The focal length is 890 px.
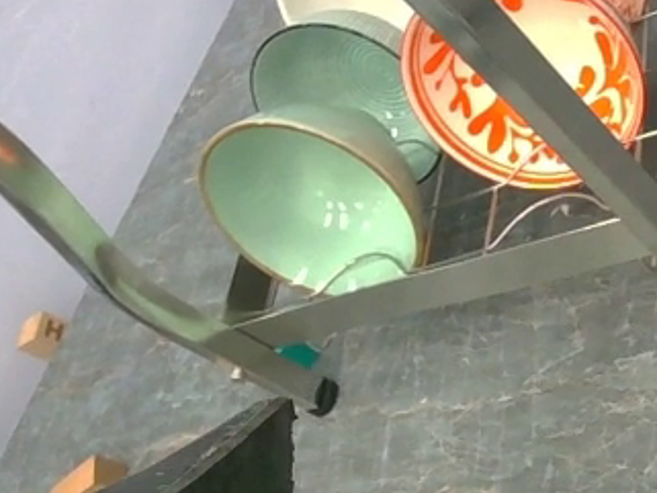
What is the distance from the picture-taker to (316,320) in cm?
47.2

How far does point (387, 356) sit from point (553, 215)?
126 millimetres

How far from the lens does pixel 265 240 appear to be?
49.8cm

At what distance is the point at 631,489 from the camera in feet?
1.168

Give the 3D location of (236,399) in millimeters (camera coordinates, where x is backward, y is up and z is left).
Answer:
(-602, -102, 58)

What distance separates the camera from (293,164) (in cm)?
46.6

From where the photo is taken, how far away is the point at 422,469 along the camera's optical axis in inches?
17.73

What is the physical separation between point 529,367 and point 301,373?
5.71 inches

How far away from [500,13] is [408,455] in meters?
0.272

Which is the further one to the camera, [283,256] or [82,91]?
[82,91]

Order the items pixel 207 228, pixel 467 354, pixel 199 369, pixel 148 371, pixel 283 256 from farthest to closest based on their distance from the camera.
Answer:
pixel 207 228, pixel 148 371, pixel 199 369, pixel 283 256, pixel 467 354

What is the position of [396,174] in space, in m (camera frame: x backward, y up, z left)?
(-0.426, 0.034, -0.034)

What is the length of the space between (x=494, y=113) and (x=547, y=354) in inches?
4.94

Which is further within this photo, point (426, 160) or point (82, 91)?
point (82, 91)

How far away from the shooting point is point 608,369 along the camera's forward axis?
0.396 m

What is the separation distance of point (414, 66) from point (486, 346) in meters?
0.148

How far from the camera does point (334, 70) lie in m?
0.495

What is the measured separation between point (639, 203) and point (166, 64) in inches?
29.31

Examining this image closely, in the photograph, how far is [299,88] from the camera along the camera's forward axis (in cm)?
50.9

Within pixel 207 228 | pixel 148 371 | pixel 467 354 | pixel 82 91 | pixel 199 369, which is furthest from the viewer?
pixel 82 91

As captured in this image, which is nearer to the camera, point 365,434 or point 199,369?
point 365,434

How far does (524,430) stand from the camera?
414mm

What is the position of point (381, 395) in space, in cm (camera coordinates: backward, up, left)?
(-50.0, -8.4, -3.1)
